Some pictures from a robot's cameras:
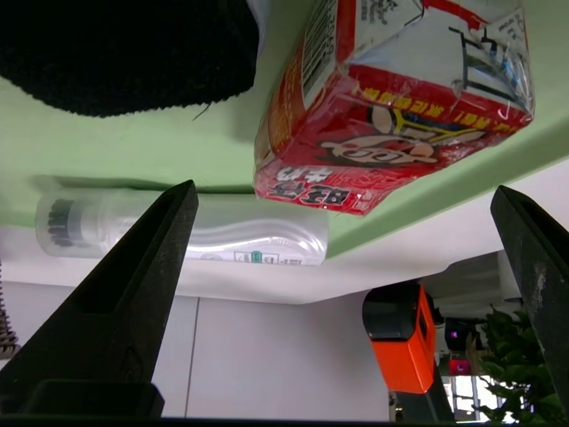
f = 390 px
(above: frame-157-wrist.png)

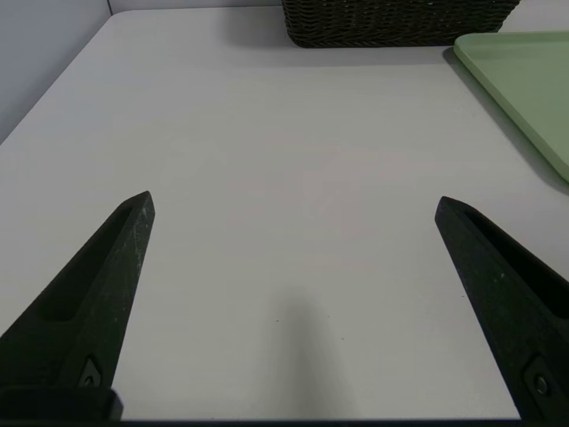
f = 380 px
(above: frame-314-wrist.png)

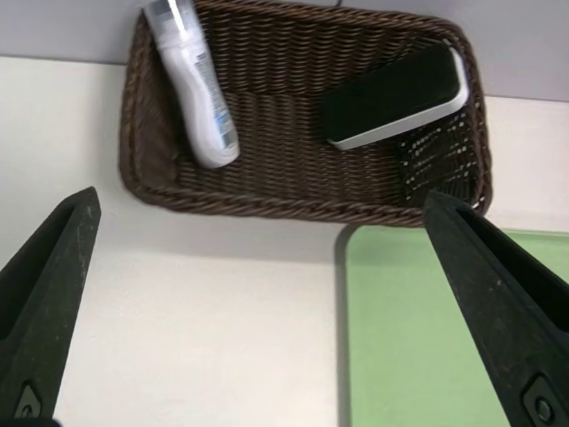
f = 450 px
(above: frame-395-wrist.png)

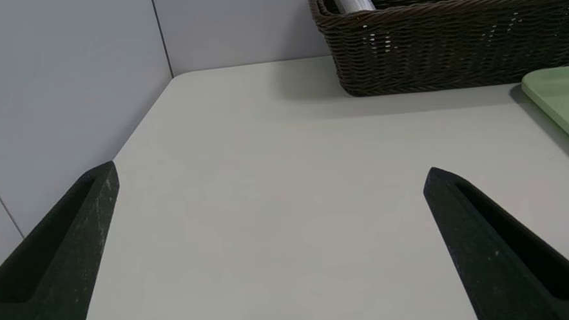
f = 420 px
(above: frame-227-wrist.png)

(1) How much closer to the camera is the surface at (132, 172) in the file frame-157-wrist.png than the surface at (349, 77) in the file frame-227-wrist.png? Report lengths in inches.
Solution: 10.7 inches
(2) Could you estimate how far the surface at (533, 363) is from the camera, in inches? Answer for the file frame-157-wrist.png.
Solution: approx. 104.0 inches
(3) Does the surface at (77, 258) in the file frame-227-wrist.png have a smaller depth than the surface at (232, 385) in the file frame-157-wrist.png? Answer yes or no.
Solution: yes
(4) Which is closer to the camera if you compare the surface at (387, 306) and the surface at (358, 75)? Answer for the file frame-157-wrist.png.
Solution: the surface at (358, 75)
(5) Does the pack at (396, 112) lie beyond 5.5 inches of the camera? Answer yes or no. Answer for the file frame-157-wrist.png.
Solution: no
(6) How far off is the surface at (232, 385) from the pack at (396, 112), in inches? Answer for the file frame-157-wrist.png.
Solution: approx. 27.6 inches
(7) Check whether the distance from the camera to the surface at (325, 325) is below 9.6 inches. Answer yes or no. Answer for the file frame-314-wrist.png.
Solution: yes
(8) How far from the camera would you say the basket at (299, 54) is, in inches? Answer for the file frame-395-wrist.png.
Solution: approx. 17.3 inches
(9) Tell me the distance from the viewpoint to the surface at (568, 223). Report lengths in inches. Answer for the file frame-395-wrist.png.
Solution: approx. 19.6 inches
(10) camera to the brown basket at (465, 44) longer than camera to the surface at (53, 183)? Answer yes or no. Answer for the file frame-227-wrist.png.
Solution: yes
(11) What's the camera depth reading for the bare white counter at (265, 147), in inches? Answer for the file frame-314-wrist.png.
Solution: approx. 11.8 inches
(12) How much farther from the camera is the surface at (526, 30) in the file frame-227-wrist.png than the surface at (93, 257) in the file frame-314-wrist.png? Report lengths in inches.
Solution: 13.6 inches
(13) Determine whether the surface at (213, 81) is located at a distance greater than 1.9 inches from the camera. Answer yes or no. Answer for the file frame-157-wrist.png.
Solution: yes
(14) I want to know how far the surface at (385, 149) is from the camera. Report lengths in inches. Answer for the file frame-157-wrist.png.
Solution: approx. 3.9 inches
